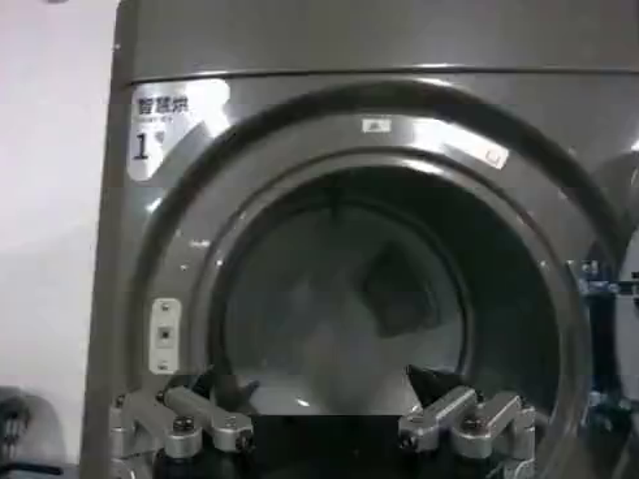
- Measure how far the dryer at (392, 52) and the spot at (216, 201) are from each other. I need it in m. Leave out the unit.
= 0.072
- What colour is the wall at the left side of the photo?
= The wall is white.
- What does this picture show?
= It shows the front of a grey front-loading machine with an open round drum, seen from behind a two-jawed gripper, with a white wall on the left.
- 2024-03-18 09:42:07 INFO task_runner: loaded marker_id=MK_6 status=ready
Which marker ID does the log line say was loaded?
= The marker ID loaded was MK_6.
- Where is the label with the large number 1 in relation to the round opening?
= The label is above and to the left of the round opening, on the front of the machine.
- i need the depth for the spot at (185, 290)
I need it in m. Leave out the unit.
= 0.129
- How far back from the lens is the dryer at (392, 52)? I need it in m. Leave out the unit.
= 0.136
